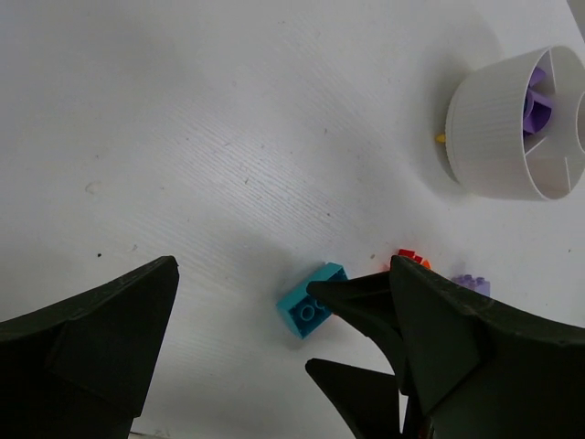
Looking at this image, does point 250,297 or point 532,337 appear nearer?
point 532,337

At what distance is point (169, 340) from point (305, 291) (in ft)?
0.365

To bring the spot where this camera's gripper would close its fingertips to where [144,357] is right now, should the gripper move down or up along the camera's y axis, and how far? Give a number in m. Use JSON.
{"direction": "down", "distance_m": 0.028}

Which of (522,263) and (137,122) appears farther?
(522,263)

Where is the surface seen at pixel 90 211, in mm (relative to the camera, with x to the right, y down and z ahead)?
(-130, -8, 224)

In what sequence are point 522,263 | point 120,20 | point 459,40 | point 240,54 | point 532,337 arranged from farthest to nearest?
point 522,263 → point 459,40 → point 240,54 → point 120,20 → point 532,337

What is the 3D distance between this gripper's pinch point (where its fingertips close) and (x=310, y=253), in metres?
0.168

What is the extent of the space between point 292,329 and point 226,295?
0.066 metres

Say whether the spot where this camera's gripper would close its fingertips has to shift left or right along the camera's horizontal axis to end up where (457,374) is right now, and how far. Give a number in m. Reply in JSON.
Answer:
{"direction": "right", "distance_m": 0.047}

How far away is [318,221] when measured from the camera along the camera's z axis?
12.50 inches

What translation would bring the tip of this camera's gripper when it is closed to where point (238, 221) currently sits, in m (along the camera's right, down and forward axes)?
(-0.038, -0.018, 0.128)

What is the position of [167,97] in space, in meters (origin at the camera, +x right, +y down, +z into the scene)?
(-0.087, -0.087, 0.243)

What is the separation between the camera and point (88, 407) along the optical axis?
0.088 m

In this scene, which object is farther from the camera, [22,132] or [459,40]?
[459,40]

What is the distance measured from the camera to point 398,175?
1.198 feet

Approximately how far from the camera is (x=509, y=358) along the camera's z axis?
0.218ft

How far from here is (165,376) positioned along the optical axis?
25.9cm

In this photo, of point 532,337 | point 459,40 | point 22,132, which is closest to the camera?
point 532,337

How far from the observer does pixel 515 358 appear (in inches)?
2.56

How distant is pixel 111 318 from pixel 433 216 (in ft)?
1.204

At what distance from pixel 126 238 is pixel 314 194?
0.154 metres

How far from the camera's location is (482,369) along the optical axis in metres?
0.077

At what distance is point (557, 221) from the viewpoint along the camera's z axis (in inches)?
22.04

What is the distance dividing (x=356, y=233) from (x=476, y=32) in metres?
0.288

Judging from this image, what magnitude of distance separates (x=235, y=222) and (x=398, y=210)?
0.179 metres

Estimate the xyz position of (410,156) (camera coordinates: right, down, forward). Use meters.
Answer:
(0.121, -0.071, 0.372)

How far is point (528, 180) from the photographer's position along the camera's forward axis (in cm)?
32.3
